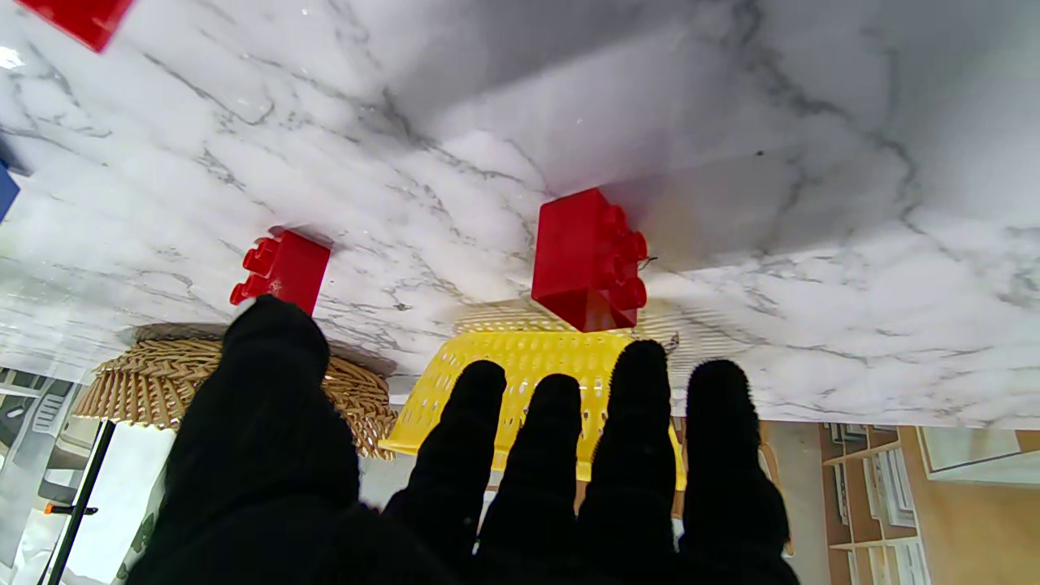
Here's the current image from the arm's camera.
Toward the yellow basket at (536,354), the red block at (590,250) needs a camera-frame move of 9 millimetres left, 38 millimetres down and 98 millimetres forward.
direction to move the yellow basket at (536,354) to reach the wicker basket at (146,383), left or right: left
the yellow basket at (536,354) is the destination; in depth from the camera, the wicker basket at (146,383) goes closer
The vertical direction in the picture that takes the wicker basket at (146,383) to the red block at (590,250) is up.
